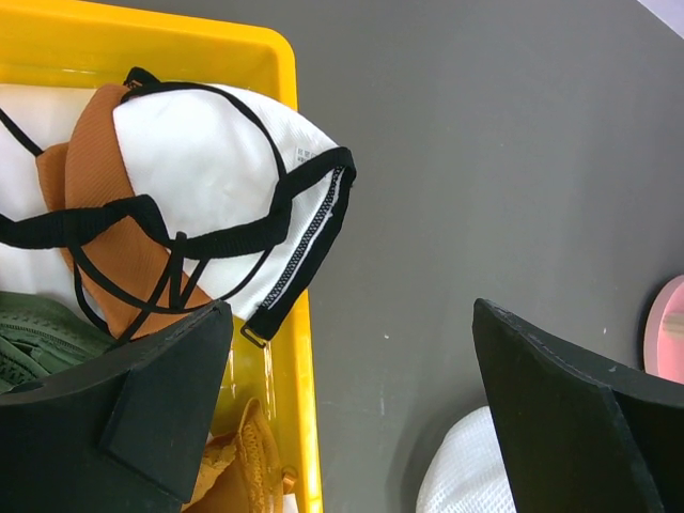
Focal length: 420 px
what depth is the yellow bin located at (291, 374) at
A. 10.8 inches
B. 32.7 inches
C. 15.6 inches
D. 22.6 inches
A
Pixel (579, 470) or pixel (154, 190), farther from camera?
A. pixel (579, 470)
B. pixel (154, 190)
B
Where along the depth axis is pixel (425, 484), counting from the camera?
A. 13.7 inches
B. 6.5 inches
A
So how far away from us is pixel (308, 424) in this picture?
A. 6.9 inches
B. 10.6 inches
B
Let me check the distance from the yellow bin located at (291, 374) to pixel (595, 264).
A. 61.4 inches
B. 125.6 inches
C. 30.0 inches
D. 14.6 inches
D
Tell me how far into the scene pixel (519, 291) sits, measured from the camera.
A. 3.6 inches
B. 16.5 inches
C. 1.7 inches
D. 7.7 inches
B
Pixel (595, 264) is how far from the camera?
A. 25.7 inches
B. 18.2 inches
C. 9.1 inches
D. 12.9 inches
B
From where this photo was taken, how far away is pixel (400, 423)?
A. 54.2 inches
B. 27.9 inches
C. 14.3 inches
D. 105.5 inches
C
